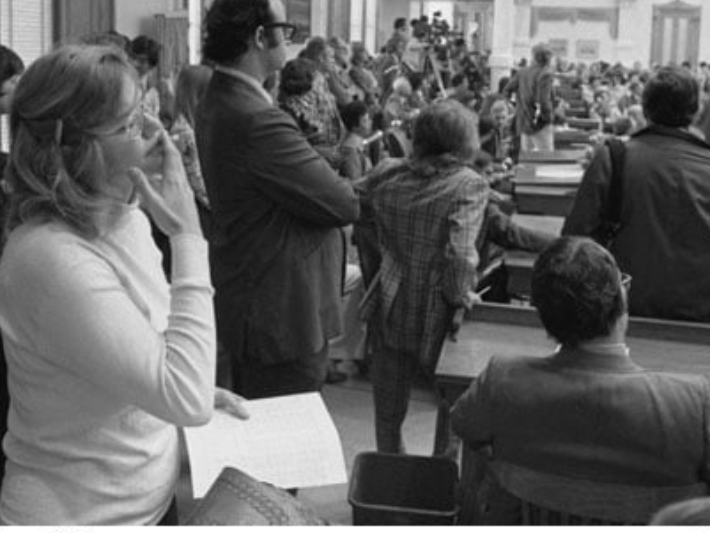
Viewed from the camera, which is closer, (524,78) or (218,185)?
(218,185)

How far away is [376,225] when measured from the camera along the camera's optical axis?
3.24 metres

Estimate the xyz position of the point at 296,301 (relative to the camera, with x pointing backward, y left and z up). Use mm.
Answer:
(-2304, 116, -70)

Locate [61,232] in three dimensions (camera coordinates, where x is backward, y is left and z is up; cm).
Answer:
(-128, 33, 4)

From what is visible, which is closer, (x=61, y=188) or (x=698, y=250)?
(x=61, y=188)

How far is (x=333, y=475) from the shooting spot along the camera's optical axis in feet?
4.90

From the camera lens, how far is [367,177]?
10.5ft

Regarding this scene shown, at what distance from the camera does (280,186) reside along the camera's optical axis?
7.28ft

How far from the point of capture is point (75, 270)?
1244mm

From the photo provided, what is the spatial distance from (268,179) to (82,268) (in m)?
1.00

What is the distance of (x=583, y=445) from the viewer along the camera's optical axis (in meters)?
1.80

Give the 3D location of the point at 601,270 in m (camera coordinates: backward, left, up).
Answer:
(-1.87, -0.39, -0.01)

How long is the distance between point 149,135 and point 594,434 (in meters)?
0.85

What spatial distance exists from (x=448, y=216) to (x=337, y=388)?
5.08 feet

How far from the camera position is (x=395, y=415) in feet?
10.6

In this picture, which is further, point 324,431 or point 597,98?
point 597,98

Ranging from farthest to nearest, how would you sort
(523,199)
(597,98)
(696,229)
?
(597,98) > (523,199) > (696,229)

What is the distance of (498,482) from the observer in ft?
6.30

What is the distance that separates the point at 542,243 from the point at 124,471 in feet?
7.27

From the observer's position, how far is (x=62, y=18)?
276 inches

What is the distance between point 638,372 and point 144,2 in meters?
6.86

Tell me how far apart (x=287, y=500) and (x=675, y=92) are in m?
1.85

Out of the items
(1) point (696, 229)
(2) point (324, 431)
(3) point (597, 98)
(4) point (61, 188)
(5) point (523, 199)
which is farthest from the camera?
(3) point (597, 98)
